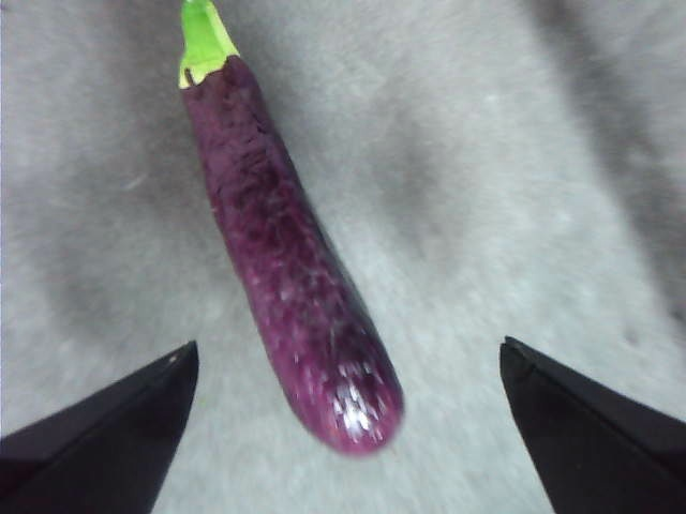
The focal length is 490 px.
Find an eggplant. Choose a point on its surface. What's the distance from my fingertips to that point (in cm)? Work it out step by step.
Where the fingertips would meet: at (350, 355), depth: about 13.3 cm
Eggplant: at (327, 356), depth: about 17.0 cm
Forward = object depth - fingertip depth = 17.0 - 13.3 = 3.7 cm
Right of the fingertips: about -0.8 cm
Down from the fingertips: about 0.8 cm
Distance = sqrt(forward^2 + right^2 + down^2) = sqrt(3.7^2 + (-0.8)^2 + 0.8^2) = 3.9 cm
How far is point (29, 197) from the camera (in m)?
0.19
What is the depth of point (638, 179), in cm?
22.6
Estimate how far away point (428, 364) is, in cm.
21.0
